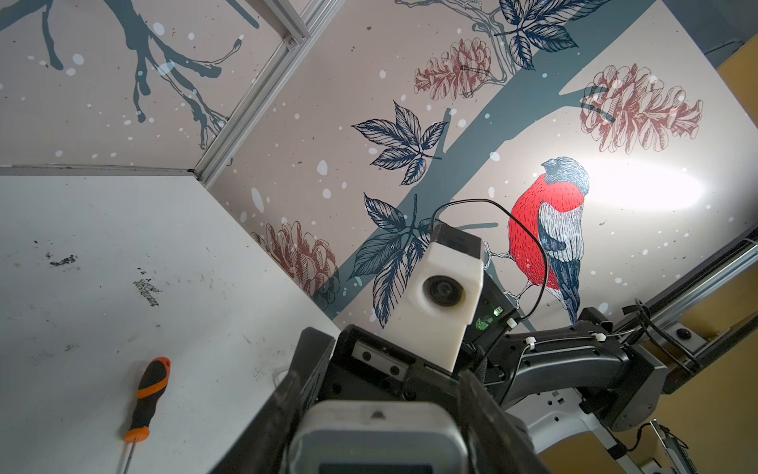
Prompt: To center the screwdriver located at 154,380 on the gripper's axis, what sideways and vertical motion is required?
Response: 25.1 cm to the left, 18.9 cm down.

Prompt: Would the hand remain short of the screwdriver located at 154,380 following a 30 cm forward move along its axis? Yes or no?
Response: No.

